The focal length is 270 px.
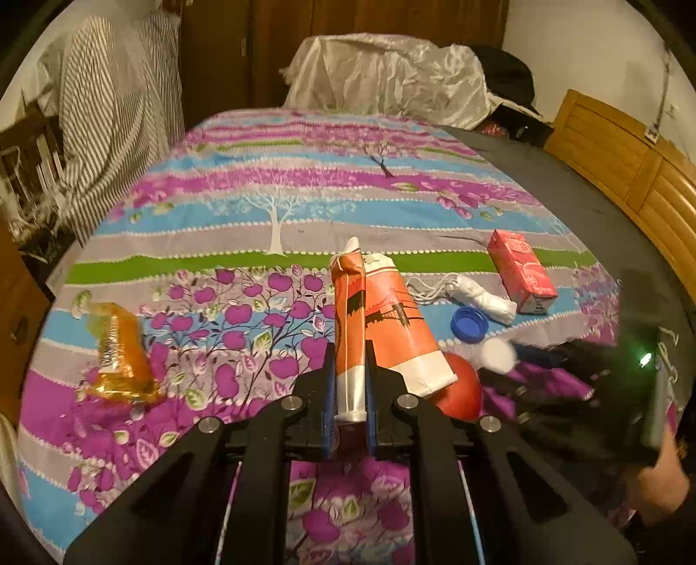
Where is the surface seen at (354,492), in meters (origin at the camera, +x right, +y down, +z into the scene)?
(0.002, 0.122, 0.127)

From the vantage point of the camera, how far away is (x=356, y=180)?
16.68 inches

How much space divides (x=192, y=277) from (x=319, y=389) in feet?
0.704

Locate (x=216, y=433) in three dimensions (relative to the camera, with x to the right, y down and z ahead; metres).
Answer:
(-0.038, 0.041, 0.060)

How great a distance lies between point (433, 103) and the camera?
1.080 metres

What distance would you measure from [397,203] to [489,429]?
364mm

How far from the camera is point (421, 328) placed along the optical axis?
12.5 cm

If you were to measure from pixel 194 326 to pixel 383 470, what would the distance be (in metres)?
0.183

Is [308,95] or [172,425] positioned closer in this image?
[172,425]

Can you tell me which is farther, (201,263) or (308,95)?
(308,95)

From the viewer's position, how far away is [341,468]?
0.452 ft

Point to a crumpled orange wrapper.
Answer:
[122,352]

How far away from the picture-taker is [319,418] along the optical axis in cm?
7.3

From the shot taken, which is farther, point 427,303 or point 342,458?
point 427,303

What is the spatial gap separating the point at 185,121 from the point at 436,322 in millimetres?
2321

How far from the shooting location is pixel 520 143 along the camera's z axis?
1053mm

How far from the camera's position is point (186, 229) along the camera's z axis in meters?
0.285

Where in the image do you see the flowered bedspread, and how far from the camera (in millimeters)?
(261, 196), 353 millimeters

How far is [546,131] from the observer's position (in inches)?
40.70

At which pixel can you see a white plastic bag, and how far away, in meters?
(392, 74), 0.985 meters
